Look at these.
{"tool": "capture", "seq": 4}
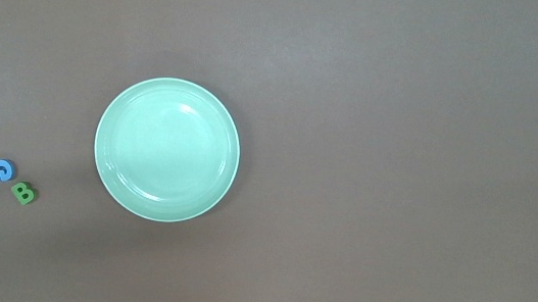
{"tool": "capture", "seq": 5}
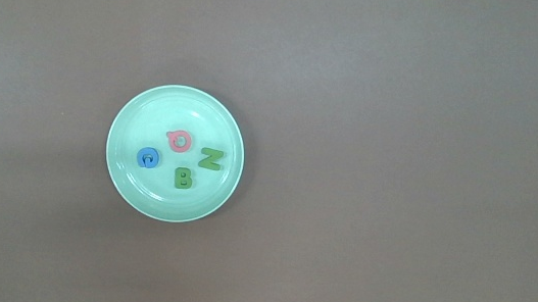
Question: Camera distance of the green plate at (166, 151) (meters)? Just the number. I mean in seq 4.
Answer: 0.563

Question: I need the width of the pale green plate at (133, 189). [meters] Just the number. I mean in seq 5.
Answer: 0.199

